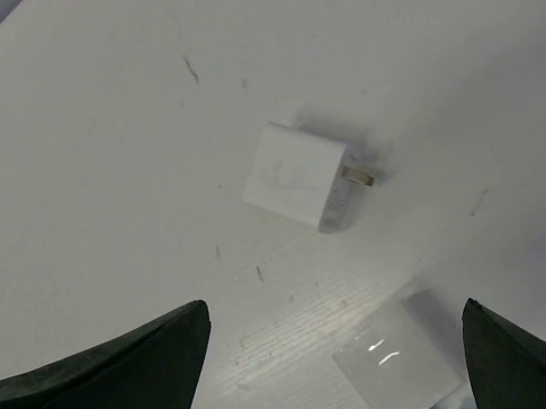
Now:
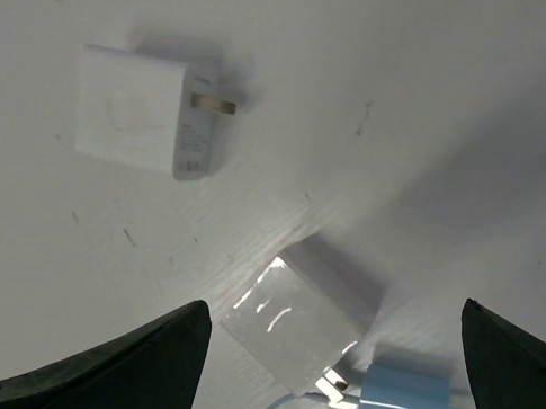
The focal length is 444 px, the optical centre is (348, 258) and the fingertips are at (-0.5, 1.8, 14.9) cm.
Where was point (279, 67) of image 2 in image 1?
[414, 154]
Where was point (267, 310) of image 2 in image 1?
[377, 350]
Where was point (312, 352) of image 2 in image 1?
[411, 393]
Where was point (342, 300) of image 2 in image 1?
[443, 351]
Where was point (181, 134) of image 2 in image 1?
[330, 197]
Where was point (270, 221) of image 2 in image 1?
[385, 276]
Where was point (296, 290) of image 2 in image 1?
[406, 336]
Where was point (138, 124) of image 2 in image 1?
[297, 185]
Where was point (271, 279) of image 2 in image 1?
[385, 324]
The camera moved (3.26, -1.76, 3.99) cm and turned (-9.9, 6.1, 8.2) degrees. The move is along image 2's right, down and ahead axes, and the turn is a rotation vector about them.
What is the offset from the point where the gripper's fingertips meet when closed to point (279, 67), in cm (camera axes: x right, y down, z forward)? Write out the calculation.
In image 1: (414, 154)
Lens distortion: small
With the camera's turn undone = (414, 154) rotated by (9.9, -6.1, -8.2) degrees = (347, 65)
Shift in x = 347 - 279 = 68 px
Pixels from centre = 347 - 348 = -1 px
Depth = (focal length * move right - pixels from centre * move ahead) / shift = (444 * 3.26 - (-1) * 3.99) / 68 = (1447.44 - (-3.99)) / 68 = 1451.43 / 68 = 21.3 cm
Right of the camera = (x - centre x) * depth / focal length = (279 - 348) * 21.3 / 444 = -3.3 cm
Down from the camera = (y - centre y) * depth / focal length = (67 - 258) * 21.3 / 444 = -9.2 cm
Offset = (right, down, depth) - fingertips = (-3.3, -9.2, 21.3) - (-0.5, 1.8, 14.9) = (-2.8, -11.0, 6.4) cm
Between the fingers? no
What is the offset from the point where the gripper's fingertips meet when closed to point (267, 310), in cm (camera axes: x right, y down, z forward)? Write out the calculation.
In image 1: (377, 350)
Lens distortion: small
With the camera's turn undone = (377, 350) rotated by (9.9, -6.1, -8.2) degrees = (337, 270)
Shift in x = 337 - 267 = 70 px
Pixels from centre = 337 - 348 = -11 px
Depth = (focal length * move right - pixels from centre * move ahead) / shift = (444 * 3.26 - (-11) * 3.99) / 70 = (1447.44 - (-43.89)) / 70 = 1491.33 / 70 = 21.3 cm
Right of the camera = (x - centre x) * depth / focal length = (267 - 348) * 21.3 / 444 = -3.9 cm
Down from the camera = (y - centre y) * depth / focal length = (310 - 258) * 21.3 / 444 = 2.5 cm
Offset = (right, down, depth) - fingertips = (-3.9, 2.5, 21.3) - (-0.5, 1.8, 14.9) = (-3.4, 0.7, 6.4) cm
Between the fingers? no
